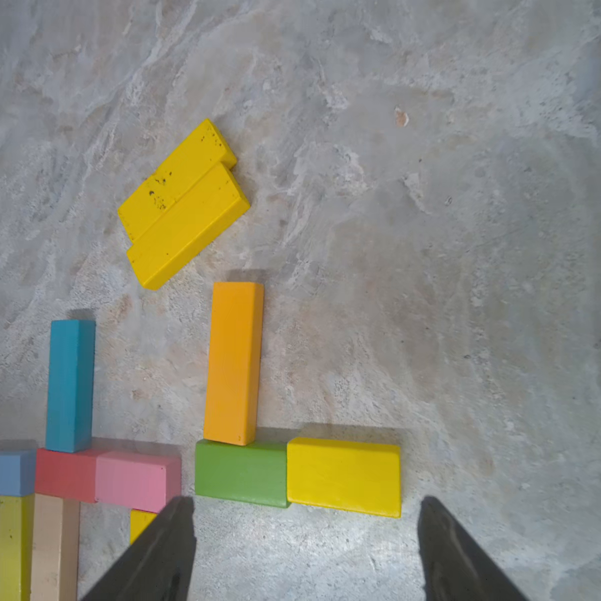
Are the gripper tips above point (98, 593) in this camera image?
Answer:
yes
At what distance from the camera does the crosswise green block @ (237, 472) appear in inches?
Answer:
roughly 7.8 inches
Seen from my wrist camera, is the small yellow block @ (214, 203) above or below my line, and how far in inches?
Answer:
2.1 inches up
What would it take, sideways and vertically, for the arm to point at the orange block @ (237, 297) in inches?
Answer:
1.6 inches to the left; 0.2 inches up
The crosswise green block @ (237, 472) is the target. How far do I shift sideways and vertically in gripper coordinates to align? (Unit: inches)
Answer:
1.5 inches to the left; 3.0 inches down
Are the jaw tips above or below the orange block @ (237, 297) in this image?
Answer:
below
